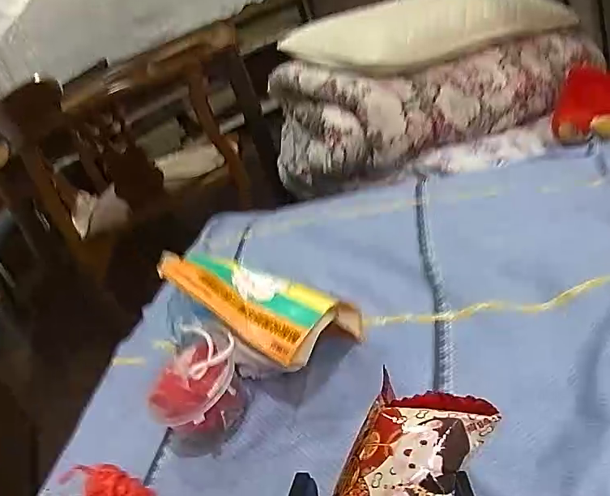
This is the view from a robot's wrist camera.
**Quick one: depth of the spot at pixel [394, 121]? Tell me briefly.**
Around 0.92 m.

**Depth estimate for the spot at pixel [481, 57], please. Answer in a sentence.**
I'd say 1.02 m.

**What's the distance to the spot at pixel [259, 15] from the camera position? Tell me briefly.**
About 2.93 m from the camera.

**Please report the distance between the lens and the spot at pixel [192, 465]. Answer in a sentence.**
The depth is 0.25 m.

